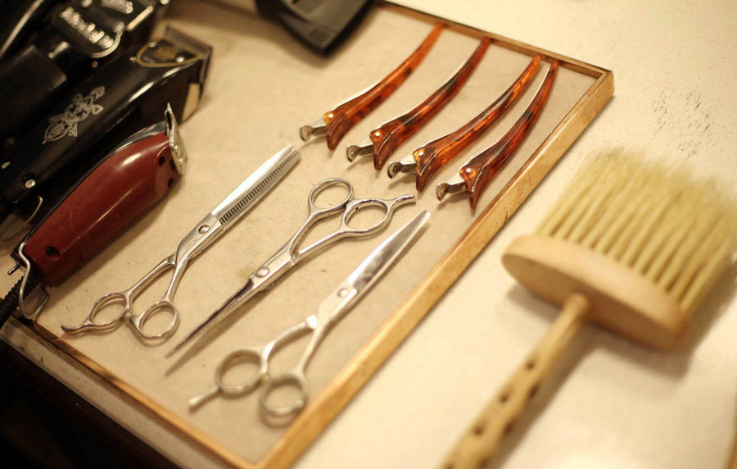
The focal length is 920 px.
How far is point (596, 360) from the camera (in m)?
0.44
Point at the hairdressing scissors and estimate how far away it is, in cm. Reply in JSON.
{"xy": [301, 254], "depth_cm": 49.2}
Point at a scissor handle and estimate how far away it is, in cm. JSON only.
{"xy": [97, 309], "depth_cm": 49.7}
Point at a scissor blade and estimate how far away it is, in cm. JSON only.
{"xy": [218, 315], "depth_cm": 47.2}
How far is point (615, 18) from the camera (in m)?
0.59
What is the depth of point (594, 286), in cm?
41.8
